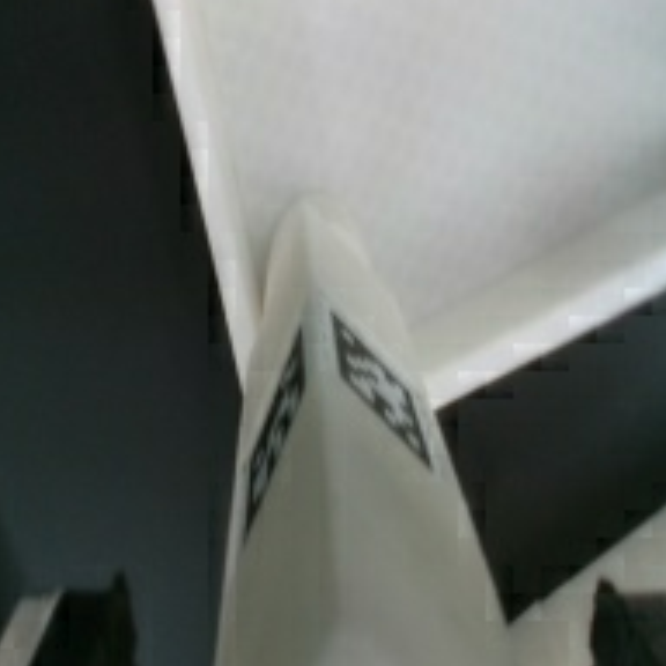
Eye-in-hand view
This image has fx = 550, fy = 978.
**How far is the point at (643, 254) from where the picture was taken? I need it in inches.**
roughly 7.4 inches

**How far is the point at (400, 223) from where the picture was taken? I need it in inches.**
roughly 7.1 inches

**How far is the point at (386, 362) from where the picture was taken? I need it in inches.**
roughly 4.4 inches

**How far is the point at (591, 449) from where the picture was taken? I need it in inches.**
roughly 8.0 inches

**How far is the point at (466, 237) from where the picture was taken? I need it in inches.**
roughly 7.2 inches

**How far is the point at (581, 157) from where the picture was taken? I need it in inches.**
roughly 7.1 inches

